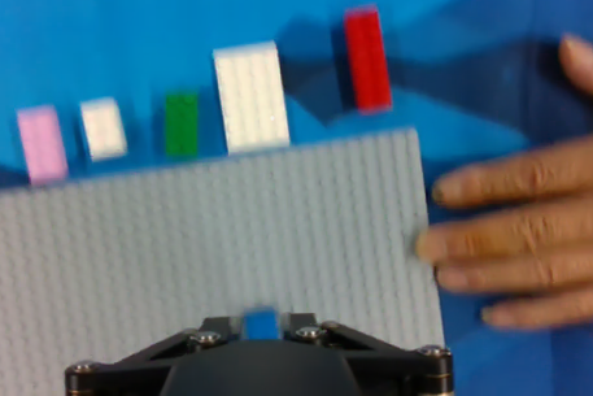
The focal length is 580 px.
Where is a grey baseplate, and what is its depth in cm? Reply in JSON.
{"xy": [13, 283], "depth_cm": 30.3}
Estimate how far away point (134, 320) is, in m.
0.307
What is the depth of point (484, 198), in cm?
29.5
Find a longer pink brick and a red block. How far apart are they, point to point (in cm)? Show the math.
Longer pink brick: at (39, 123), depth ≈ 28.8 cm
Red block: at (361, 21), depth ≈ 28.8 cm
Gap in the image plane ≈ 16.6 cm
Depth gap = 28.8 − 28.8 = 0.0 cm
Straight-line distance = √(gap in the image plane² + depth gap²) = √(16.6² + 0.0²) = 16.6 cm
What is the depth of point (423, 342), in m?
0.315
